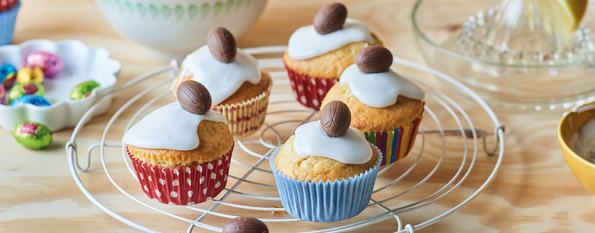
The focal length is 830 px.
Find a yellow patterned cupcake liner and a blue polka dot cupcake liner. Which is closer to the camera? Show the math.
Yellow patterned cupcake liner: pixel (245, 114), depth ≈ 61.4 cm
Blue polka dot cupcake liner: pixel (326, 194), depth ≈ 51.9 cm
Compare the depths: 51.9 < 61.4
Closer to the camera: blue polka dot cupcake liner
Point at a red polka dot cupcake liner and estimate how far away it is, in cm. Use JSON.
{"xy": [183, 181], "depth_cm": 54.0}
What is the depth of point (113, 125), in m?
0.67
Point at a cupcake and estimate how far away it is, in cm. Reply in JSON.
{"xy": [181, 149], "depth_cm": 52.4}
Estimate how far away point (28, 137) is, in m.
0.61
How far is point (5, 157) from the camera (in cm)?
61.8
